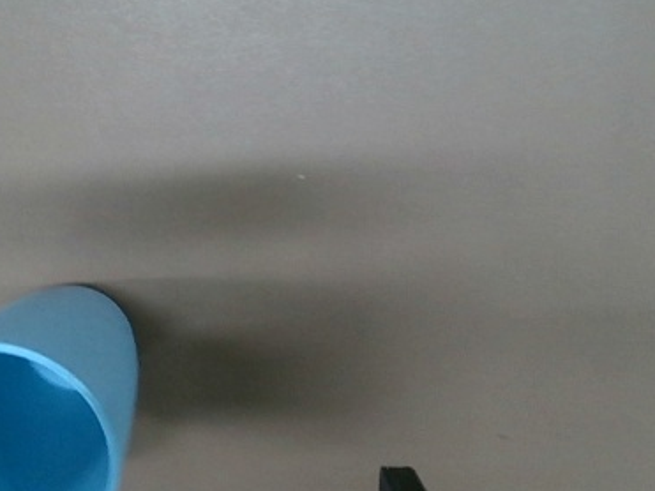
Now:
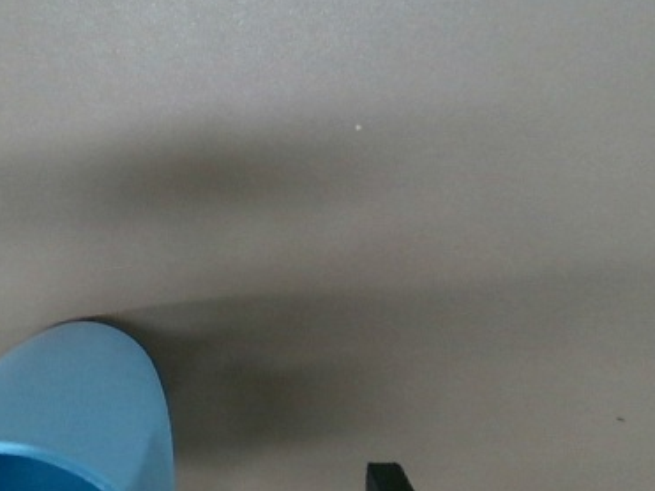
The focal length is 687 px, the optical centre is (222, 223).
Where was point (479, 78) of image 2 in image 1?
[400, 146]
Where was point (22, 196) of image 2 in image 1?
[31, 204]
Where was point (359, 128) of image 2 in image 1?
[302, 176]
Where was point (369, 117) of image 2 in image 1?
[311, 168]
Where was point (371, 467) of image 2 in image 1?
on the gripper
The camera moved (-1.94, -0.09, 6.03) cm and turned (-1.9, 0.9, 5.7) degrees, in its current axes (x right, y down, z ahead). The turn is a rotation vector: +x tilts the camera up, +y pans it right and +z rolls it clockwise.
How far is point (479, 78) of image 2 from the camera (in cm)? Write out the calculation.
Match in image 1: (400, 146)
Lens distortion: small
Without the rotation = (400, 146) rotated by (1.9, -0.9, -5.7) degrees = (380, 106)
Shift in x = 380 - 479 = -99 px
Pixels from centre = 380 - 222 = 158 px
Depth = (focal length * move right - pixels from centre * move ahead) / shift = (687 * (-1.94) - 158 * 6.03) / (-99) = (-1332.78 - 952.74) / (-99) = -2285.52 / (-99) = 23.1 cm
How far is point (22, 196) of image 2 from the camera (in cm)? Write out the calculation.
Match in image 1: (31, 204)
Lens distortion: small
Without the rotation = (31, 204) rotated by (1.9, -0.9, -5.7) degrees = (17, 201)
Shift in x = 17 - 22 = -5 px, too small to triangulate
Estimated depth ~ 23.8 cm
